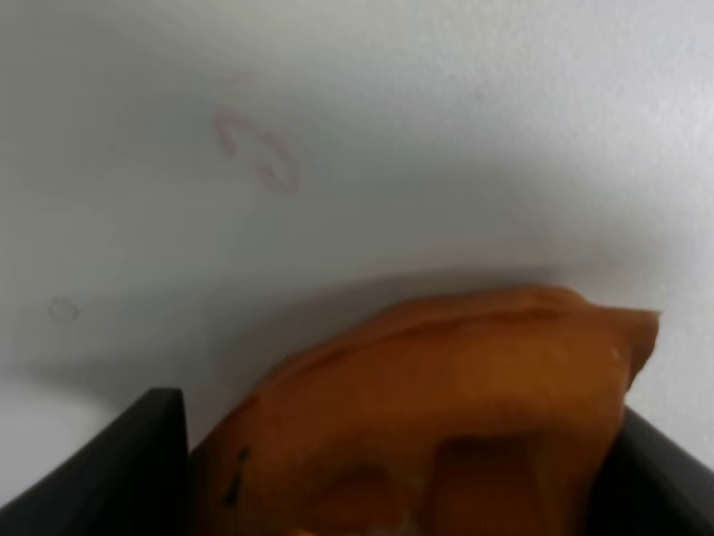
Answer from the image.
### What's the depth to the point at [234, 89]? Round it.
I'd estimate 10 cm.

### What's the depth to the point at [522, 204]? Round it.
I'd estimate 11 cm.

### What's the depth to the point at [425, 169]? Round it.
I'd estimate 10 cm.

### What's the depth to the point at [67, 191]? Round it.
I'd estimate 11 cm.

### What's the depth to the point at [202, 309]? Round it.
I'd estimate 12 cm.

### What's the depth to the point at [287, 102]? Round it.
I'd estimate 10 cm.

